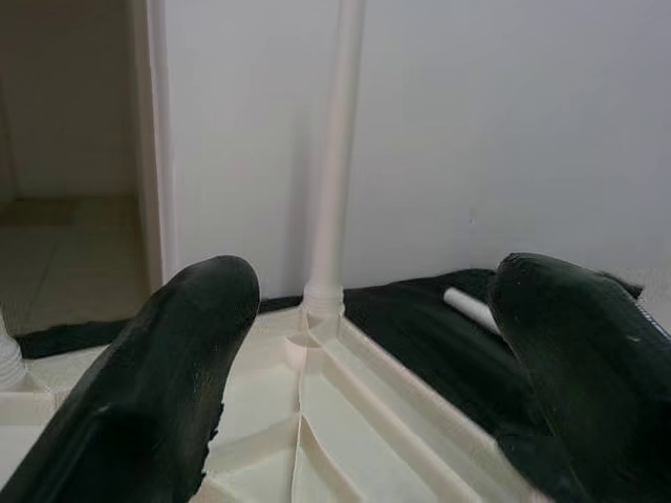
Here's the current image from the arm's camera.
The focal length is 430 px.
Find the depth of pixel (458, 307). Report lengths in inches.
Maybe 24.4 inches.
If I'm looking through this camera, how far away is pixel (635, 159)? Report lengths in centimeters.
84.8 centimeters from the camera.
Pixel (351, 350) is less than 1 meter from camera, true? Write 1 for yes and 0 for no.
1
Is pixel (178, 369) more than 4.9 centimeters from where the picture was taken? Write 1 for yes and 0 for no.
1
